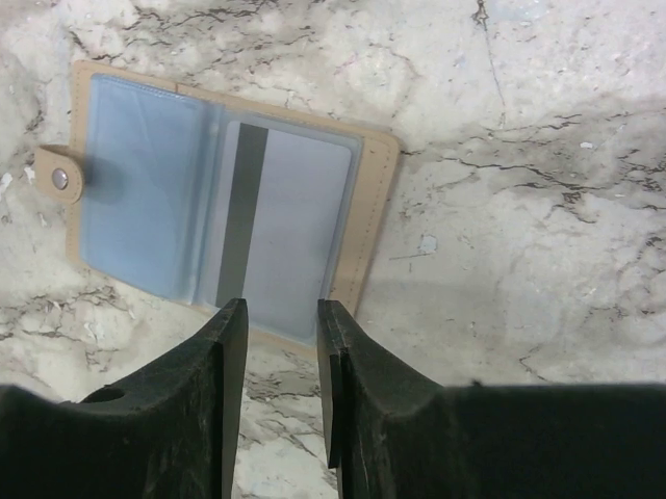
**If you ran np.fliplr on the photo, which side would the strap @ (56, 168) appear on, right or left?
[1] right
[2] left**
[1] right

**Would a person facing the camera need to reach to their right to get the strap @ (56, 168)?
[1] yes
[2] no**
[1] yes

